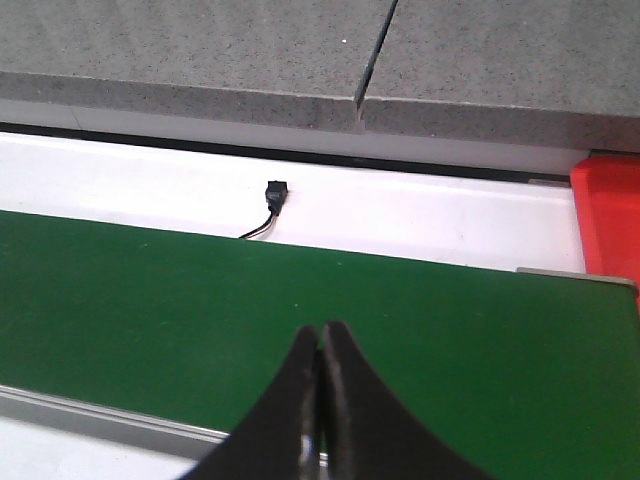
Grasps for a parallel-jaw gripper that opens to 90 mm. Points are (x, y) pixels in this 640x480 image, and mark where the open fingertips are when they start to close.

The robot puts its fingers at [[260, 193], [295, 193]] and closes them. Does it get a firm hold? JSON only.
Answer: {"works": true}

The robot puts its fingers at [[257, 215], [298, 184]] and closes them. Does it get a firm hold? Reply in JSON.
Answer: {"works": false, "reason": "blocked"}

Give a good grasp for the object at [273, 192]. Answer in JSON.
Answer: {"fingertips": [[253, 193], [301, 199]]}

